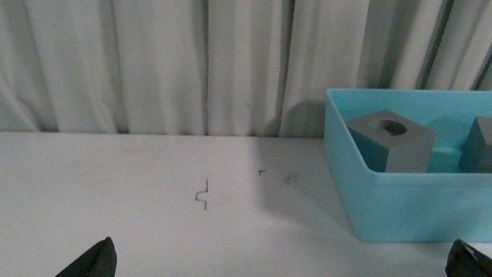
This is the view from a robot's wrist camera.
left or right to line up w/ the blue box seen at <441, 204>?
right

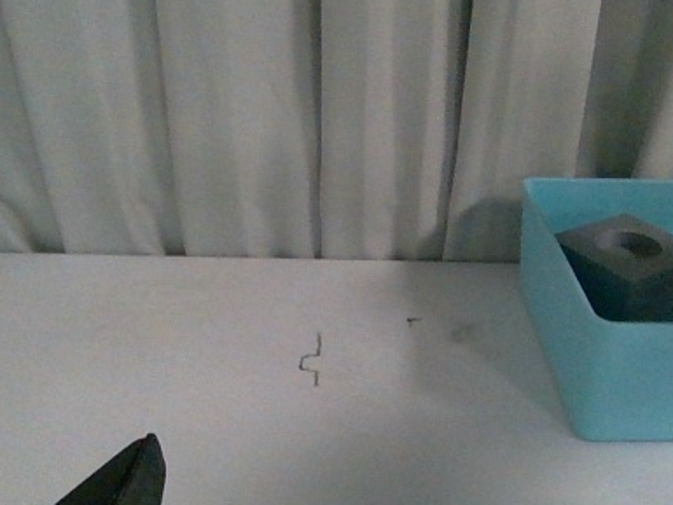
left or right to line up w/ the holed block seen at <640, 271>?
right

